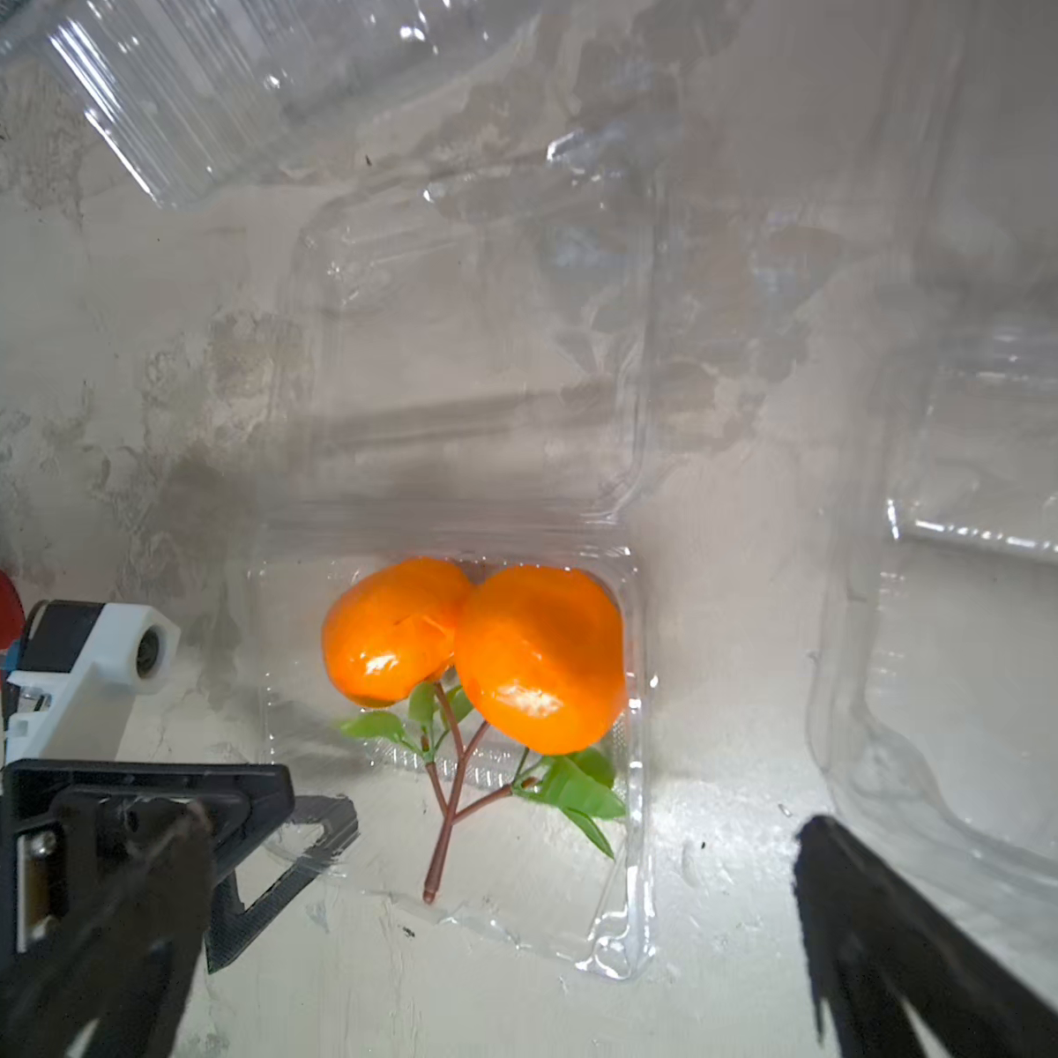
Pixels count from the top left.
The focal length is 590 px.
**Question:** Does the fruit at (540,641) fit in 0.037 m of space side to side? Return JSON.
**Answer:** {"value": false}

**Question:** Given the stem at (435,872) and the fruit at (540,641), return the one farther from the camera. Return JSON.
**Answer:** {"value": "stem"}

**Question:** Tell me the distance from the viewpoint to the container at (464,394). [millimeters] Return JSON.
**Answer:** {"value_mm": 259}

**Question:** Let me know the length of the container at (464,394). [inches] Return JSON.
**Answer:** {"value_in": 12.6}

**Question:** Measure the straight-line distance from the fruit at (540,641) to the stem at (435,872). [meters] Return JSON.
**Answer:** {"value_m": 0.163}

